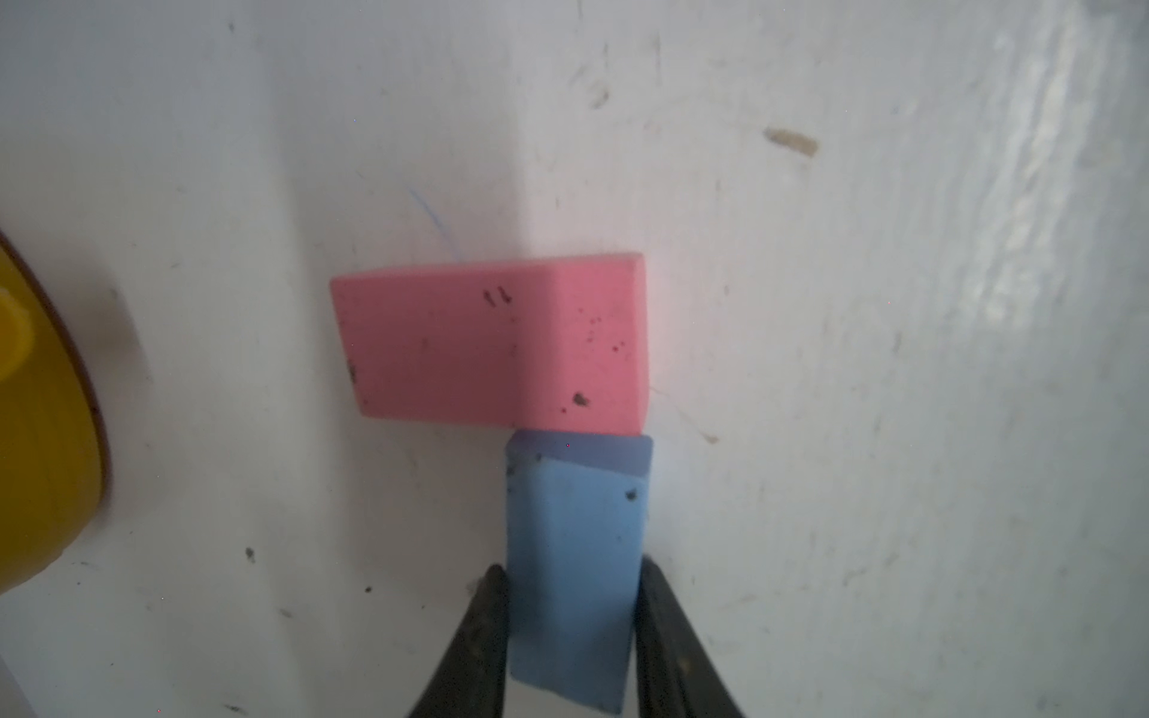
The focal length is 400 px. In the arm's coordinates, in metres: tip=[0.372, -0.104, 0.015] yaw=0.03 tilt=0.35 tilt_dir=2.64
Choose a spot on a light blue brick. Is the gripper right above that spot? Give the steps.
Light blue brick: at (575, 510)
Where the gripper would land: (572, 579)
Gap right in the image ≈ 0.005 m
Gap up in the image ≈ 0.027 m
Image right, in the arm's axes = (cos(yaw), sin(yaw)) = (cos(0.03), sin(0.03)) = (1.000, 0.030)
Image up, in the arm's axes = (-sin(yaw), cos(yaw)) = (-0.030, 1.000)
Move = gap right × image right + gap up × image up = 0.005 × (1.000, 0.030) + 0.027 × (-0.030, 1.000) = (0.004, 0.027) m
Goal = tip + move = (0.372, -0.104) + (0.004, 0.027) = (0.376, -0.077) m
Length of the move = √(0.004² + 0.027²) = 0.027 m
Lined up (within 0.02 m)? 0.027 ≥ 0.02, so no
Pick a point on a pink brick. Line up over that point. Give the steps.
Pink brick: at (492, 342)
Where the gripper would land: (572, 579)
Gap right in the image ≈ -0.011 m
Gap up in the image ≈ 0.056 m
Image right, in the arm's axes = (cos(yaw), sin(yaw)) = (cos(0.03), sin(0.03)) = (1.000, 0.030)
Image up, in the arm's axes = (-sin(yaw), cos(yaw)) = (-0.030, 1.000)
Move = gap right × image right + gap up × image up = -0.011 × (1.000, 0.030) + 0.056 × (-0.030, 1.000) = (-0.013, 0.056) m
Goal = tip + move = (0.372, -0.104) + (-0.013, 0.056) = (0.359, -0.048) m
Length of the move = √((-0.013)² + 0.056²) = 0.057 m
Already lined up (within 0.02 m)? 0.057 ≥ 0.02, so no
